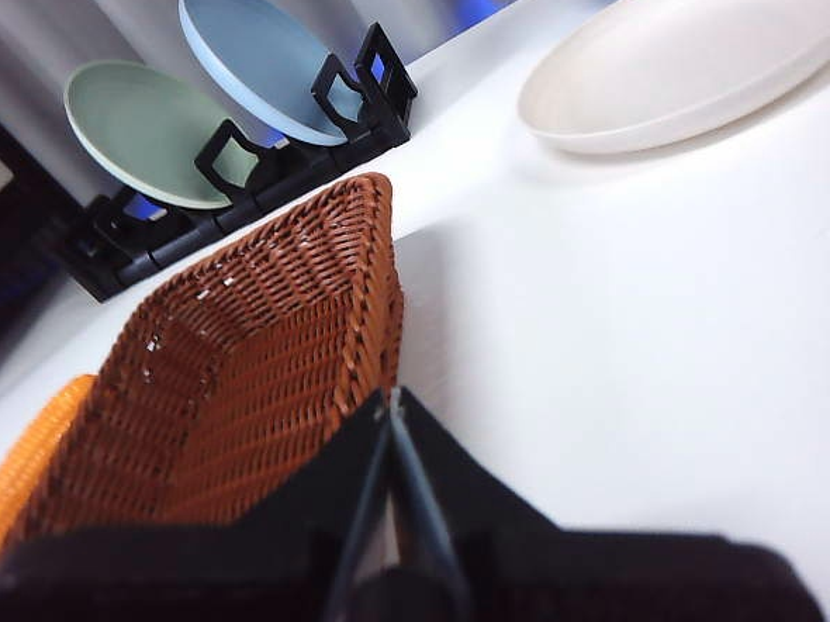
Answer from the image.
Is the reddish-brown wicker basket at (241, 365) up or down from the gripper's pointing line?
down
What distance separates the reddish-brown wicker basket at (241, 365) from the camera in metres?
~0.408 metres
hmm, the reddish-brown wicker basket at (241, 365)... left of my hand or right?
left
